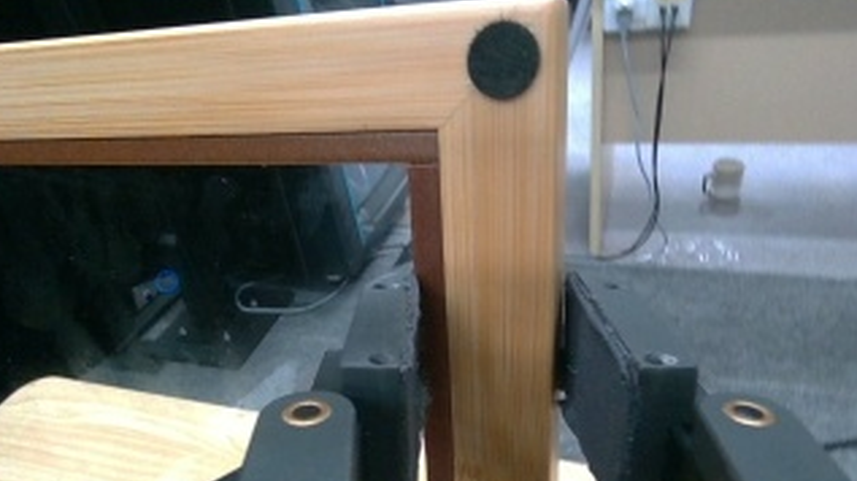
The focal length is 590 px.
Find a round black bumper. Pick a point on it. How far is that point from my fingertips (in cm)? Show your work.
Where the fingertips would meet: at (491, 317), depth ≈ 11.2 cm
Round black bumper: at (501, 60), depth ≈ 7.7 cm
Forward = object depth - fingertip depth = 7.7 - 11.2 = -3.5 cm
Right of the fingertips ≈ -0.1 cm
Down from the fingertips ≈ -3.6 cm
Distance = sqrt(forward^2 + right^2 + down^2) = sqrt((-3.5)^2 + (-0.1)^2 + (-3.6)^2) = 5.0 cm
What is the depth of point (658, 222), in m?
1.692
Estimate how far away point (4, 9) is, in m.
1.021
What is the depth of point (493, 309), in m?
0.088
